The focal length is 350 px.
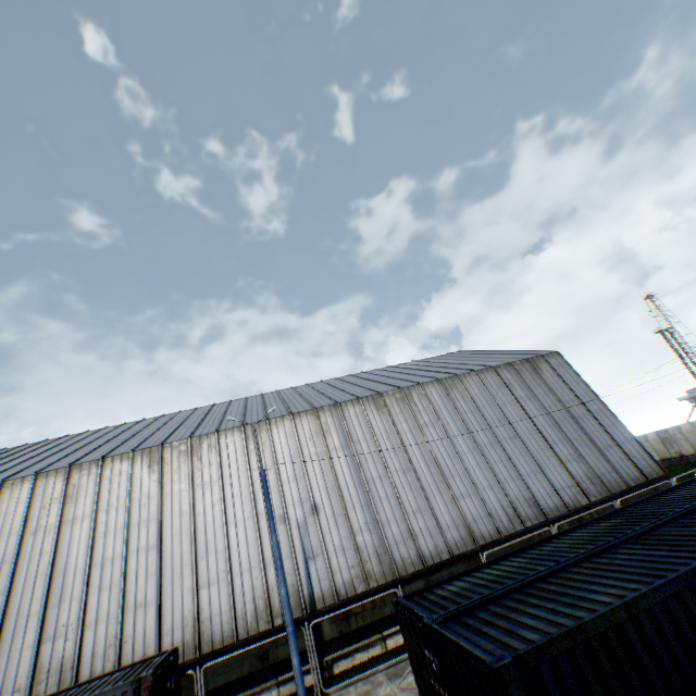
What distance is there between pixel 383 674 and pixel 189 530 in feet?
33.6

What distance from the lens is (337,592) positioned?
15.5m

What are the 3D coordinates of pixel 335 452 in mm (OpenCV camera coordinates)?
(-708, 5942, 19703)

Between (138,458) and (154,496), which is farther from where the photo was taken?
(138,458)

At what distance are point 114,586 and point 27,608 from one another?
3.22 m

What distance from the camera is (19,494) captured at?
55.8ft

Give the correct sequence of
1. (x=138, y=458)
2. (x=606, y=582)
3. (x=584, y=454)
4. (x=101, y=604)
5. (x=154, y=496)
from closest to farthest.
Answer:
(x=606, y=582), (x=101, y=604), (x=154, y=496), (x=138, y=458), (x=584, y=454)

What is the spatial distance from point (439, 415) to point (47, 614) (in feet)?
67.9

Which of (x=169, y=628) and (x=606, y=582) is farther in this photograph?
(x=169, y=628)

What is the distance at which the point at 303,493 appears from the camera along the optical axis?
18.1m

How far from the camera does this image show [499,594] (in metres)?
7.09

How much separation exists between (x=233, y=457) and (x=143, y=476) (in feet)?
14.8

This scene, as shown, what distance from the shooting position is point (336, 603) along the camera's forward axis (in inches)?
594

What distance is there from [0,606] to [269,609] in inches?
430

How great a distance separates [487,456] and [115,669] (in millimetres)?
18567

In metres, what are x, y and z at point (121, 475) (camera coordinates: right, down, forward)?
(-11.70, 6.59, 17.95)

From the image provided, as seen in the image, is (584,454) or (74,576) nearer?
(74,576)

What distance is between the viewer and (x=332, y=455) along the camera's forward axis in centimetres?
1959

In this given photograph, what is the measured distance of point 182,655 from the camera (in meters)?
13.8

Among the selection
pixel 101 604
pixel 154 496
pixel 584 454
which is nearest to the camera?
pixel 101 604

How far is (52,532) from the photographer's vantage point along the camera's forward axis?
52.9 ft

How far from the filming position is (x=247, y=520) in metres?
17.1

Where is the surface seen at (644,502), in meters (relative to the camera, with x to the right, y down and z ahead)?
(9.51, 4.97, 11.16)
